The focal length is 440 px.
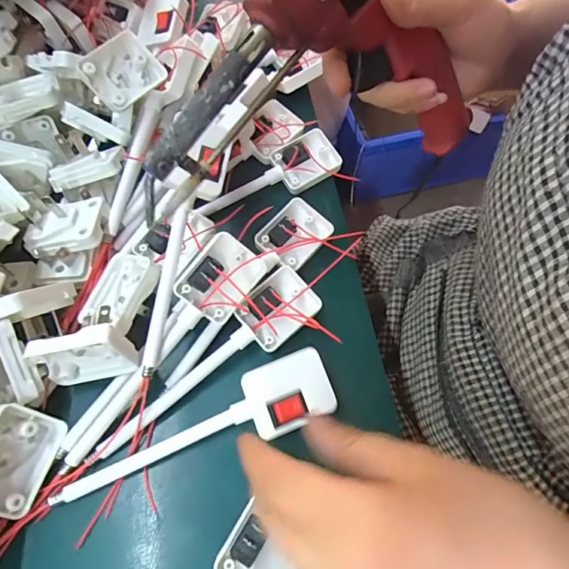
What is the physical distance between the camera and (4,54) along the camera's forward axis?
0.322m

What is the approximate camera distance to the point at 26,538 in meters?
0.246

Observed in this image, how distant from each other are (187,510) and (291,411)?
75 mm

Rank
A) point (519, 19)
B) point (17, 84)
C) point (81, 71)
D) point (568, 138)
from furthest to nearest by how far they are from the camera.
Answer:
point (17, 84)
point (81, 71)
point (519, 19)
point (568, 138)

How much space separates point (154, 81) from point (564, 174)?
10.58 inches

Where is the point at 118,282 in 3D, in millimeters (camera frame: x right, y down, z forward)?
(-102, -2, 284)

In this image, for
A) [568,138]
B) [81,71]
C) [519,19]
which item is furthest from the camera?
[81,71]

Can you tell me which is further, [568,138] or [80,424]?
[80,424]

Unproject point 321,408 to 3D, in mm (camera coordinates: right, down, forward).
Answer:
(22, 69, 254)

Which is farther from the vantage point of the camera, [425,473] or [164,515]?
[164,515]

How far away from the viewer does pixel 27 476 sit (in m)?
0.251

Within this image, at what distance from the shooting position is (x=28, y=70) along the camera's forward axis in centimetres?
34.1

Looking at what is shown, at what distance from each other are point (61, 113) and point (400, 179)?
0.921 meters

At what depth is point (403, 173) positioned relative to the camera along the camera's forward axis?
108.7 cm

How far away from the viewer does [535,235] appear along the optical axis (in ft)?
0.588

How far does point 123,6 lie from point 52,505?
37.1cm

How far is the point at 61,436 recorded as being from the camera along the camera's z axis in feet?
0.855

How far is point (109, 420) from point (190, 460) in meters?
0.052

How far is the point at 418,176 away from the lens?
1.124 meters

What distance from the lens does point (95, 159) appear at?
0.314m

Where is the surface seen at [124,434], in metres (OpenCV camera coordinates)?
(-0.089, 0.083, 0.261)

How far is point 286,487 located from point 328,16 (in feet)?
0.653

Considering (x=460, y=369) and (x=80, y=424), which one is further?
(x=460, y=369)
